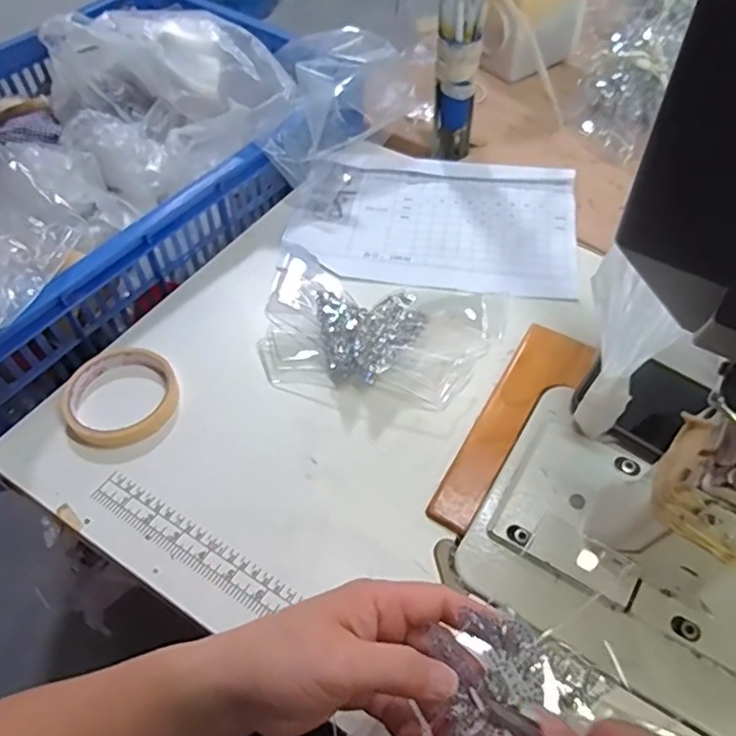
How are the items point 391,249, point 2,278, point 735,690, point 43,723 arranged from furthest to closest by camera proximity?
point 391,249, point 2,278, point 735,690, point 43,723

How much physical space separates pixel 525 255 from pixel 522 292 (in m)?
0.050

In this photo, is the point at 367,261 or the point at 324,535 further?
the point at 367,261

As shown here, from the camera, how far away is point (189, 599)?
43.0 centimetres

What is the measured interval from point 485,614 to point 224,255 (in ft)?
1.487

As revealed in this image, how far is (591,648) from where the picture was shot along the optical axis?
1.312 feet

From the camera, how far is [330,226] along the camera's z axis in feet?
2.143

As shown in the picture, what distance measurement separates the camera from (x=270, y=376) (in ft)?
1.719

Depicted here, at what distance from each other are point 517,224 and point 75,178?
1.438 ft

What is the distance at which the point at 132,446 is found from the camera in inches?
19.46

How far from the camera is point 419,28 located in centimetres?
71.0

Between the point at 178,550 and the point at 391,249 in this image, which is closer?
the point at 178,550

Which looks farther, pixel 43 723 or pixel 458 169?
pixel 458 169

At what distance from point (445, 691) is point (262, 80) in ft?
2.150

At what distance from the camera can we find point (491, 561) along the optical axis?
0.432 metres

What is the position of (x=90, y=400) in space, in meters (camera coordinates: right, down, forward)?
(-0.229, 0.027, 0.517)

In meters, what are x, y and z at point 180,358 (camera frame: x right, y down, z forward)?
(-0.164, -0.008, 0.546)

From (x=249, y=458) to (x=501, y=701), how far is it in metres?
0.263

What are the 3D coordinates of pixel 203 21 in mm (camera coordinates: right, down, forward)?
(-200, -422, 752)

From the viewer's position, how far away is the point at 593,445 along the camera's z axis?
1.501 feet

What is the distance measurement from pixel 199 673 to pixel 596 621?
0.839 feet

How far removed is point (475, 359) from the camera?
54.3 cm

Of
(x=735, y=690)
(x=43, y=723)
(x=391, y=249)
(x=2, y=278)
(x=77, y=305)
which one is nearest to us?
(x=43, y=723)
